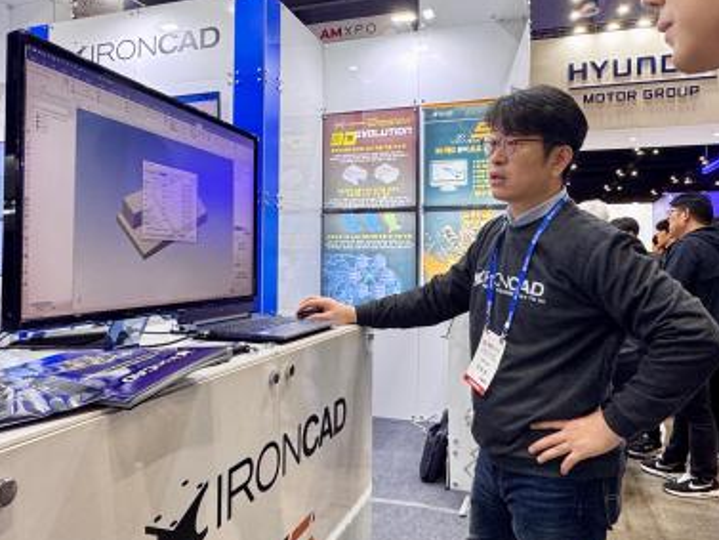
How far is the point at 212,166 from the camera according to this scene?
1.30 m

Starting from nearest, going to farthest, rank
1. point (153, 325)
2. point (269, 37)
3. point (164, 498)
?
point (164, 498) < point (153, 325) < point (269, 37)

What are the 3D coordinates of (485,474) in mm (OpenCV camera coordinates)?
(302, 486, 1426)

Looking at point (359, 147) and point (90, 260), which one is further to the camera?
point (359, 147)

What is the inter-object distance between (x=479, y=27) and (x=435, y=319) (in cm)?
286

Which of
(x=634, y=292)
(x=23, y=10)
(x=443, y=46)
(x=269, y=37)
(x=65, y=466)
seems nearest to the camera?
(x=65, y=466)

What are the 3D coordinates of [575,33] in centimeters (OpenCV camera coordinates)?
(258, -284, 686)

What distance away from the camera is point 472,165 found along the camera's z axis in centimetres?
398

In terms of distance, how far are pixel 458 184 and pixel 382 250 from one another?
738 mm

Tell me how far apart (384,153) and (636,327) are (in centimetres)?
322

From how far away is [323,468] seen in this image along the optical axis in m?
1.30

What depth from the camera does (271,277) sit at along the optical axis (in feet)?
11.3

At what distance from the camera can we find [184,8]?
337 centimetres

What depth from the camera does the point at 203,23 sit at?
3343mm

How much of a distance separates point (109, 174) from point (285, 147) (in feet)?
9.82

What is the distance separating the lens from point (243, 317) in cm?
158

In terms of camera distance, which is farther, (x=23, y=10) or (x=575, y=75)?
(x=575, y=75)

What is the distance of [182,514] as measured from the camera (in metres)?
0.81

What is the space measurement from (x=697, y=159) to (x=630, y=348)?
1849 centimetres

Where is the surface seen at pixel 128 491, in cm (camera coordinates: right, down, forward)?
(-27, 26, 70)

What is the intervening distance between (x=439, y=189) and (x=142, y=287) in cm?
325

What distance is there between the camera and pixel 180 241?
1.20 m

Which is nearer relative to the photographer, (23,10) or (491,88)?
(491,88)
